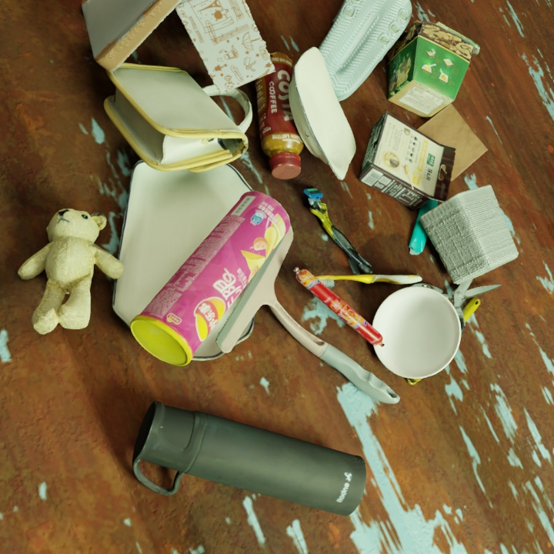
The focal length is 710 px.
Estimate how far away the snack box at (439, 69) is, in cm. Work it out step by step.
Opposite edges: (448, 27), (406, 110)
Actual size ≈ 14.7 cm
Size in pixels = √((448 - 406)² + (110 - 27)²) = 93 px
Distance = focal length · actual size / size in pixels = 710 · 14.7 / 93 = 112.2 cm
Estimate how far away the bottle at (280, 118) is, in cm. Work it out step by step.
Opposite edges: (272, 53), (288, 179)
Actual size ≈ 17.3 cm
Size in pixels = √((288 - 272)² + (179 - 53)²) = 127 px
Distance = focal length · actual size / size in pixels = 710 · 17.3 / 127 = 96.7 cm
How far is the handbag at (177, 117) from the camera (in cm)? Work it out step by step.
Opposite edges: (106, 113), (252, 113)
Actual size ≈ 17.7 cm
Size in pixels = 252 - 106 = 146 px
Distance = focal length · actual size / size in pixels = 710 · 17.7 / 146 = 86.1 cm
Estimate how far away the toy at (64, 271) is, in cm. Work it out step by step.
Opposite edges: (70, 208), (70, 329)
Actual size ≈ 12.4 cm
Size in pixels = 329 - 208 = 121 px
Distance = focal length · actual size / size in pixels = 710 · 12.4 / 121 = 72.8 cm
